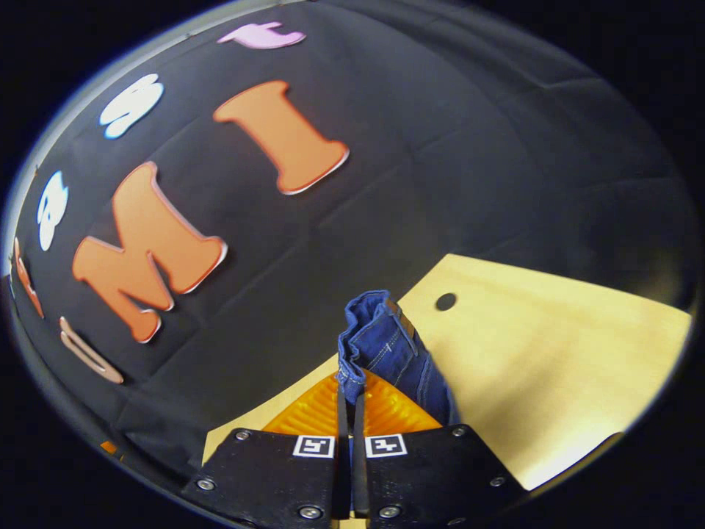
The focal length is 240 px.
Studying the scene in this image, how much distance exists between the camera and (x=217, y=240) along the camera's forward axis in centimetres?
41.0

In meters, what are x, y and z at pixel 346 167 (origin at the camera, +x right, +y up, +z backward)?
(-0.011, 0.241, -0.479)

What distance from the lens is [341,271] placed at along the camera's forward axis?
1.748 ft

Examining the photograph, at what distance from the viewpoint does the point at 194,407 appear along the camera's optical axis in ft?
1.568

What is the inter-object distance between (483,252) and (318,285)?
52.1cm

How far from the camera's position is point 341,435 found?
0.068 meters

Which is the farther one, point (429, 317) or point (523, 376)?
point (429, 317)

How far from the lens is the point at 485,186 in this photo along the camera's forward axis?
22.03 inches

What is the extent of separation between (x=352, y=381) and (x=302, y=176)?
0.450 metres

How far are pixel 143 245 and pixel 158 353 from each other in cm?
32.0

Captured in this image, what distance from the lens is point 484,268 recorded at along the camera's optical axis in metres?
0.472

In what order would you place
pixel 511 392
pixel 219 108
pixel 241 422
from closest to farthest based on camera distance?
1. pixel 511 392
2. pixel 219 108
3. pixel 241 422

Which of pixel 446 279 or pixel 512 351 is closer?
pixel 512 351

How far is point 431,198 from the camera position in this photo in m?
0.578

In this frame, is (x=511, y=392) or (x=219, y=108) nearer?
(x=511, y=392)

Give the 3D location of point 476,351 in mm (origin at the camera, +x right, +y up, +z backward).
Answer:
(203, -159, -322)

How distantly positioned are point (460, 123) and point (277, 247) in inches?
23.26

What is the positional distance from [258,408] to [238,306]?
40.2 centimetres

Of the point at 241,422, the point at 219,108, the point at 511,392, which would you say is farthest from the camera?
the point at 241,422

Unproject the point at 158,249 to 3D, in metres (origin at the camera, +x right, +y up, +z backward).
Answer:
(-0.395, 0.038, -0.359)

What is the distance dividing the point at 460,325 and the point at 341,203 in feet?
1.214

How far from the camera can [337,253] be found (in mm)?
519

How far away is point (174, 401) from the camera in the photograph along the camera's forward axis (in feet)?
1.476
